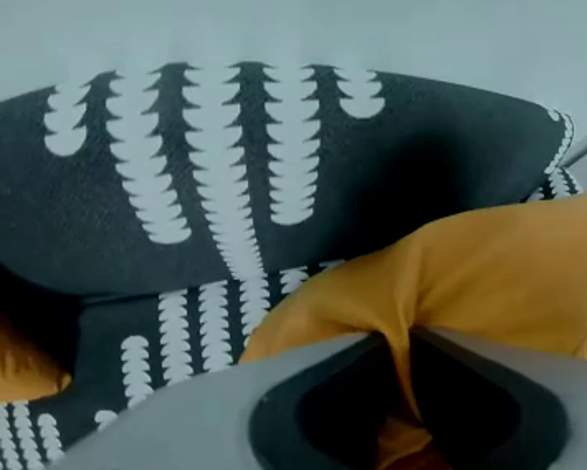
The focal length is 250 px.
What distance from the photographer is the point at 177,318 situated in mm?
398

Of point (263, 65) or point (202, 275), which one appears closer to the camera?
point (263, 65)

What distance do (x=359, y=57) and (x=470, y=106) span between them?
16.1 centimetres

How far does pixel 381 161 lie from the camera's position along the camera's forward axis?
260 mm

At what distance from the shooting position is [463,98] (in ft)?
0.77

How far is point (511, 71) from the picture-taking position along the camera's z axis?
0.705 ft

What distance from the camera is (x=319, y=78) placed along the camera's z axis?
0.694ft

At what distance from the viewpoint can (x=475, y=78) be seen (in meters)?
0.23

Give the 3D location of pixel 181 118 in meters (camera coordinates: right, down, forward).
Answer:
(-0.099, -0.093, 0.205)

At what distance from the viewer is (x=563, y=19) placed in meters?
0.12

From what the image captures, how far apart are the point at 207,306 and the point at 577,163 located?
3.672 ft

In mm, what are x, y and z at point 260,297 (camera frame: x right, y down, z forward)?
(-54, 98, 413)

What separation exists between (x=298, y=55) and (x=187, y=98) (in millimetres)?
109

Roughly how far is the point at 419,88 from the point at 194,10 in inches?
9.15

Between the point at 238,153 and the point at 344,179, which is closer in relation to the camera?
the point at 238,153

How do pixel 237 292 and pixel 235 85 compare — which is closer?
pixel 235 85

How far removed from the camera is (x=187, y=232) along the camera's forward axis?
294 mm
